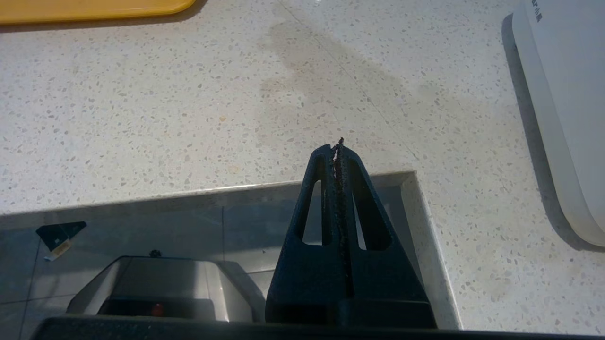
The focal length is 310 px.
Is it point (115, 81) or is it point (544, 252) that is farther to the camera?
point (115, 81)

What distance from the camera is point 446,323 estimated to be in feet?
0.675

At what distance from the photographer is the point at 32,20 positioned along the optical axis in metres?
0.257

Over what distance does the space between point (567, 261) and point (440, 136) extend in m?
0.123

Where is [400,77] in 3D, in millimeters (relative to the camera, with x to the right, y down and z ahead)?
(84, -81, 267)

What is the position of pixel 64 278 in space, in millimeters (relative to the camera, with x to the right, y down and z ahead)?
(-719, 327, 906)

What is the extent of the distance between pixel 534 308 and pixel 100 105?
34.3 centimetres

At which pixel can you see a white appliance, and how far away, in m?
(563,104), 0.205 m

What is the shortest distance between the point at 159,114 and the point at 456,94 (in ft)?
0.808

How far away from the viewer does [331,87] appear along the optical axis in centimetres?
26.1

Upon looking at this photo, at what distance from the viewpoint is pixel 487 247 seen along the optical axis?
8.45 inches

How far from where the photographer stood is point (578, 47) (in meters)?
0.195

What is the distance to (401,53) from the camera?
0.277m

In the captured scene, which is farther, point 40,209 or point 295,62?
point 295,62

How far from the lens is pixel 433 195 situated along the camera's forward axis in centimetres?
22.8

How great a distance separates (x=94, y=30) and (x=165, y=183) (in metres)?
0.158

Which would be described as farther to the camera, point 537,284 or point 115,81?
point 115,81

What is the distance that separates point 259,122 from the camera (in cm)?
24.5
